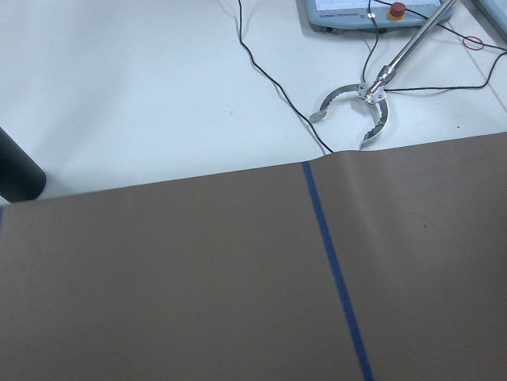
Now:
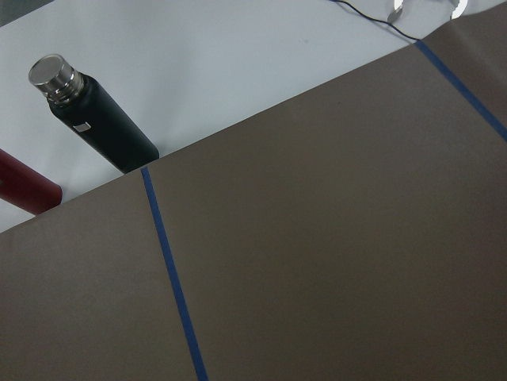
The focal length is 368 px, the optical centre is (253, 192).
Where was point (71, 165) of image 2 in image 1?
out of view
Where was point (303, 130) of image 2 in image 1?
[164, 219]
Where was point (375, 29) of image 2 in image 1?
[297, 123]
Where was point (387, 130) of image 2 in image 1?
[240, 246]
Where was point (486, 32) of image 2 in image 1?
[367, 175]
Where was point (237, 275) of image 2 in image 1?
[34, 358]
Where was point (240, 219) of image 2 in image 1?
[64, 296]
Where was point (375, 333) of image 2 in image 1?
out of view
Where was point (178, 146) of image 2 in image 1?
[68, 181]
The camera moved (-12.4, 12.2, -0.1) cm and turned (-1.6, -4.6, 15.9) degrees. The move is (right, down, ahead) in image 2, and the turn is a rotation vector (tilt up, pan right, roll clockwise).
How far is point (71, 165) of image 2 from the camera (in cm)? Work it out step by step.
In image 1: out of view, so can't triangulate
Depth ≈ 67.3 cm
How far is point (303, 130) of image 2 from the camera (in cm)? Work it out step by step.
In image 1: (164, 219)
Lens distortion: small
Corrected for the turn = (164, 219) rotated by (1.6, 4.6, -15.9) degrees = (204, 227)
Parallax in x = 204 − 303 = -99 px
Pixels from centre = 204 − 253 = -49 px
Depth = (focal length × move right − pixels from centre × move ahead) ÷ parallax = (368 × (-12.4) − (-49) × (-0.1)) ÷ (-99) = (-4563.2 − 4.9) ÷ (-99) = -4568.1 ÷ (-99) = 46.1 cm
